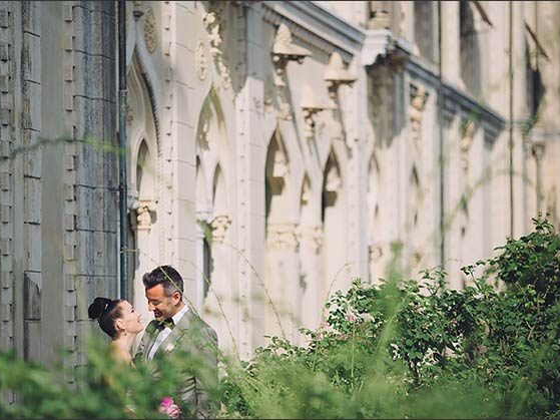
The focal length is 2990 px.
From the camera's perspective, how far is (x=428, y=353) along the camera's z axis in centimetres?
1482

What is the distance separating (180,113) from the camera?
99.6ft

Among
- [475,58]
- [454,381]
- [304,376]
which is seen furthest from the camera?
[475,58]

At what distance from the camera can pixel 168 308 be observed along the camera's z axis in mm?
14909

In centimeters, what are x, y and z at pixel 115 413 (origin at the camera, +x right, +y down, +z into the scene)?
(-47, 58, 853)

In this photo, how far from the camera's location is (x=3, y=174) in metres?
21.4

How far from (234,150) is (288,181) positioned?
4117 millimetres

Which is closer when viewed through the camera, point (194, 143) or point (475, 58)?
point (194, 143)

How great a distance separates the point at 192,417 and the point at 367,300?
19.7 ft

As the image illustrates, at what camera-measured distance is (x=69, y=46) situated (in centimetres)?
2396

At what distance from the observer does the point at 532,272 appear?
15258 mm

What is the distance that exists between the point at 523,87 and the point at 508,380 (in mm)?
57621

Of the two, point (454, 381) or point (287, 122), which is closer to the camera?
point (454, 381)

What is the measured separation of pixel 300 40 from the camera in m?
39.6

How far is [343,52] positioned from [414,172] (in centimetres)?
851

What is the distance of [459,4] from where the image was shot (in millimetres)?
61554

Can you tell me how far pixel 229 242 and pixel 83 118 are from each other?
980 centimetres

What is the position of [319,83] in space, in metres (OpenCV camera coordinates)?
(0.54, -1.75, 41.34)

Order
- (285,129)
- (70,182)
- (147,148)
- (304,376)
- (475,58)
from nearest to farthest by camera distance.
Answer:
(304,376)
(70,182)
(147,148)
(285,129)
(475,58)

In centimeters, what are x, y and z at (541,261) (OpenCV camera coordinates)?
(132, 26, 1511)

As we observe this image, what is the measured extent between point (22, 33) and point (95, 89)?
2302 millimetres

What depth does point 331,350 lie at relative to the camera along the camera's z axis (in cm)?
1316

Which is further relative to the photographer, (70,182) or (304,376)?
(70,182)
